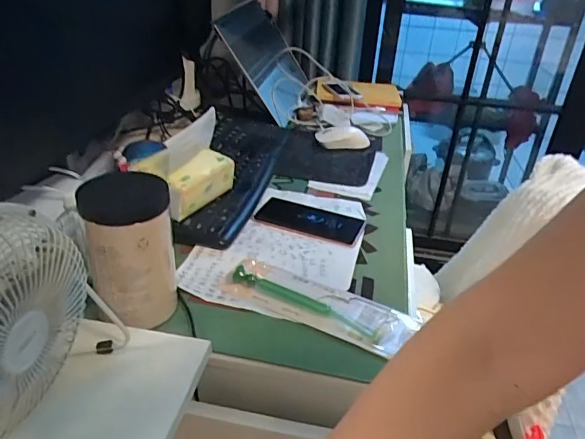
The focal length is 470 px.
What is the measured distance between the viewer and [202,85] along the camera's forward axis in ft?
3.863

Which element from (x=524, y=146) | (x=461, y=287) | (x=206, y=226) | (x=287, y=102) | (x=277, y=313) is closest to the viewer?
(x=277, y=313)

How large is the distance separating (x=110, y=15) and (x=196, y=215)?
478mm

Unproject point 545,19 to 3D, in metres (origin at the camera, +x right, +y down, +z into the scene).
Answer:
(0.893, -0.706, 1.653)

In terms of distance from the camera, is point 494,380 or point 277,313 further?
point 277,313

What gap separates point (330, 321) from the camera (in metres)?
0.513

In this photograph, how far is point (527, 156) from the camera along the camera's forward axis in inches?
68.08

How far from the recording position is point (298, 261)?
0.615 m

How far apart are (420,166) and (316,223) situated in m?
1.514

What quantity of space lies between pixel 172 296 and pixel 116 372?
0.431ft

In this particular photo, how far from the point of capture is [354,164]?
35.63 inches

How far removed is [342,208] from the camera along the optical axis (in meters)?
0.744

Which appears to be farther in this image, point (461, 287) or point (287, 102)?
point (287, 102)

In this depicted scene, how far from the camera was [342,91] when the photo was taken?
3.845 feet

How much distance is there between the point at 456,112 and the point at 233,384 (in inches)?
57.52

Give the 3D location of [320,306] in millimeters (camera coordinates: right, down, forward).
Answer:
(31, 97, 523)

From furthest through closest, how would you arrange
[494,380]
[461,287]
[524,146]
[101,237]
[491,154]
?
[491,154] > [524,146] > [461,287] > [101,237] > [494,380]

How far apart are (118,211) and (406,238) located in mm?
464

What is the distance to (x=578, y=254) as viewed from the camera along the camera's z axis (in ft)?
0.781

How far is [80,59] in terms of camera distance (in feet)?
2.842

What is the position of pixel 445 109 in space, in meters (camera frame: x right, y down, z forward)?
(0.548, -0.393, 1.672)

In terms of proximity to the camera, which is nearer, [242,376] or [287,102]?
[242,376]

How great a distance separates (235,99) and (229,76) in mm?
102
